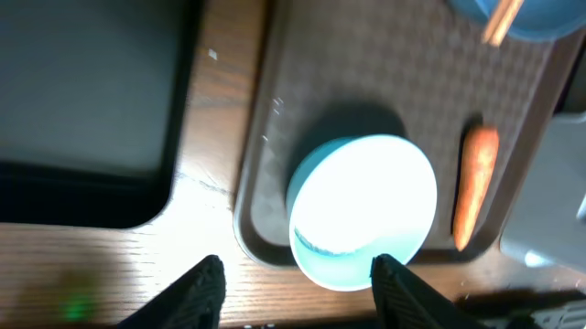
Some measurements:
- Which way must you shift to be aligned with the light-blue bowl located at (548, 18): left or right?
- Right.
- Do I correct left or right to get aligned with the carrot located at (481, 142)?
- Right.
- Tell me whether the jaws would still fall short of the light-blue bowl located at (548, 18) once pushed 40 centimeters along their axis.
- No.
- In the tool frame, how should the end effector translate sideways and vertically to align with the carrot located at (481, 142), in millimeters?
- 167 millimeters right / 26 millimeters down.
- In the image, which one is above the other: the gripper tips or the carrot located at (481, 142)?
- The carrot located at (481, 142).
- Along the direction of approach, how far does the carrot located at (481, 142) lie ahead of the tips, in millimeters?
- 177 millimeters.
